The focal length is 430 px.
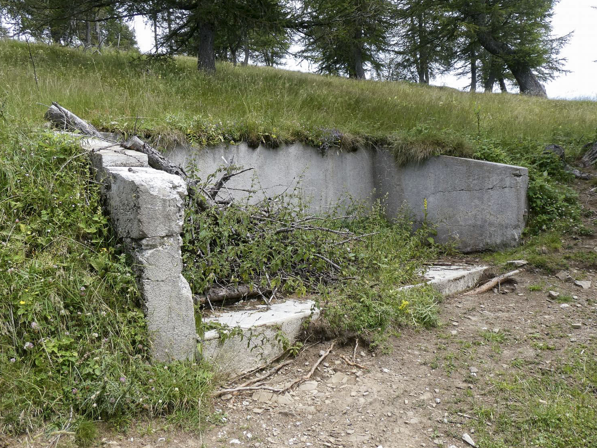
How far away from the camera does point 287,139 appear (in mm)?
6339

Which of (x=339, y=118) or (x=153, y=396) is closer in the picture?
(x=153, y=396)

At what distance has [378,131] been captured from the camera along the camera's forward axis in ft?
24.3

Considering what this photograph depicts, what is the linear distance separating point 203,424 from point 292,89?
7.49 meters

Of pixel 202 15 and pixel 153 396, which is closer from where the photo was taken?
pixel 153 396

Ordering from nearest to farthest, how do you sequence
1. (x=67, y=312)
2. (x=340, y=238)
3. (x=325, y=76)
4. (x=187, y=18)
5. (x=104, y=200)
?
(x=67, y=312)
(x=104, y=200)
(x=340, y=238)
(x=187, y=18)
(x=325, y=76)

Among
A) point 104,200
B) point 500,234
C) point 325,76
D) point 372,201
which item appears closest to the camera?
point 104,200

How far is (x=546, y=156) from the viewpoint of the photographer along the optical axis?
284 inches

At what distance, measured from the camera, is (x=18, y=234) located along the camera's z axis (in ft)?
9.36

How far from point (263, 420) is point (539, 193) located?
5551 mm

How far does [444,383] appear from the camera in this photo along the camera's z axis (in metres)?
3.31

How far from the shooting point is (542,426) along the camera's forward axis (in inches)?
105

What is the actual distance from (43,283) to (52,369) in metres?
0.54

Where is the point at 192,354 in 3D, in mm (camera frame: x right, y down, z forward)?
(-775, 945, 3093)

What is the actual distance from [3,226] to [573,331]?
4.76 metres

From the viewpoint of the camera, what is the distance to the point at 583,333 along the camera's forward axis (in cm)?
393

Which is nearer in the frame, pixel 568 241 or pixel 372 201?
pixel 568 241

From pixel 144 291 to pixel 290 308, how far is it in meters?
1.45

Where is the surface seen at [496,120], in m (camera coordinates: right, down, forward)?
(3.93, -2.06, 8.68)

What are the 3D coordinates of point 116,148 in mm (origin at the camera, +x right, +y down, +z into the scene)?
(-1659, -693, 3832)

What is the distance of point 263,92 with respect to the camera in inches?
308

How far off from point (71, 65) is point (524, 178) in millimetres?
8196

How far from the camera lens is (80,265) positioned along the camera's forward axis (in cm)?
291
